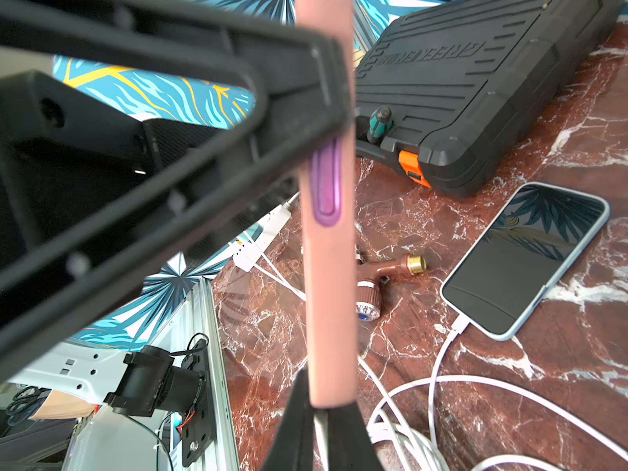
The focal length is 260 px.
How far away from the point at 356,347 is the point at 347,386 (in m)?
0.010

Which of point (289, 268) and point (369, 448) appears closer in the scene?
point (369, 448)

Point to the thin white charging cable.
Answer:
(320, 449)

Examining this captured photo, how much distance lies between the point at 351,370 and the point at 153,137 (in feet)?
0.403

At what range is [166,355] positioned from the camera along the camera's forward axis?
43.6cm

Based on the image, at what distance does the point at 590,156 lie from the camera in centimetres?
25.8

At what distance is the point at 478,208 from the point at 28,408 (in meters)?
1.145

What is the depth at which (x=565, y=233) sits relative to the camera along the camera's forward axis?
23.6 centimetres

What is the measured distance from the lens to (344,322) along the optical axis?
0.064 metres

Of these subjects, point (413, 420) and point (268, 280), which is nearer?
point (413, 420)

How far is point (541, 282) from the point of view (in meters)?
0.232

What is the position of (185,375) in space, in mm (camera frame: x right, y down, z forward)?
(-222, 227, 468)

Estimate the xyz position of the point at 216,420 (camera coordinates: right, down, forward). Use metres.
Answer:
(-0.157, 0.276, 0.432)

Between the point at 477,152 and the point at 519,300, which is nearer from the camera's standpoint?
the point at 519,300

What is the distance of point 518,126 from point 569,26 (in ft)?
0.323

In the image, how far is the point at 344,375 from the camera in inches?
2.65

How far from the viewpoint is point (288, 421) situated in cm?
7.0

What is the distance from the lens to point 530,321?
231 mm
